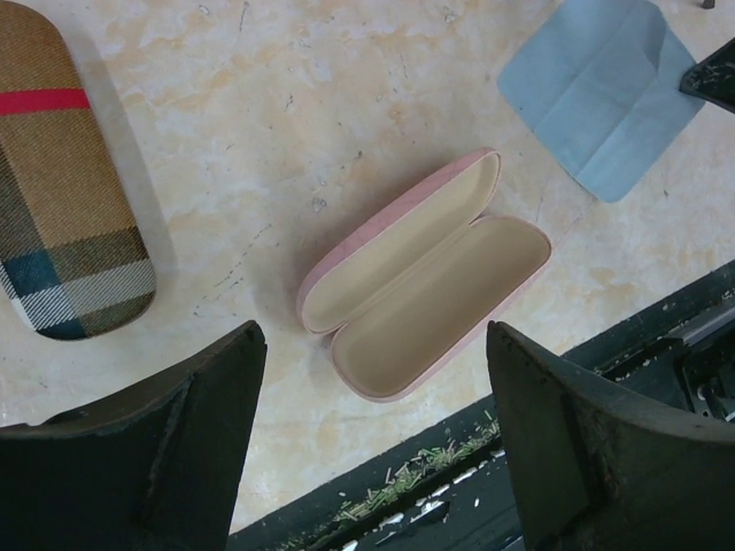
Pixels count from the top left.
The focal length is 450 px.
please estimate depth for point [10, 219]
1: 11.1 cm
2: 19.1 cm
2: 19.1 cm
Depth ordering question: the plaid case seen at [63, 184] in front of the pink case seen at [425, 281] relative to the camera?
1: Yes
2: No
1: Yes
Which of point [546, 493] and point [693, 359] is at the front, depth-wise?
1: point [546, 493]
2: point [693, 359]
1: point [546, 493]
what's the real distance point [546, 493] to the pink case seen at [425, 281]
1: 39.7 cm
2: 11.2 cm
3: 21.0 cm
3: 21.0 cm
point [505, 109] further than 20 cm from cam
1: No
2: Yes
2: Yes
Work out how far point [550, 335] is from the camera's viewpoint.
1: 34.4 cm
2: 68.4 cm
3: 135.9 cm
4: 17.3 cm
1: 34.4 cm
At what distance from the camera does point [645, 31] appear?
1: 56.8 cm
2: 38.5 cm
2: 38.5 cm
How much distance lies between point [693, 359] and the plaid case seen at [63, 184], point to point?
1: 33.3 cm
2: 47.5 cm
2: 47.5 cm
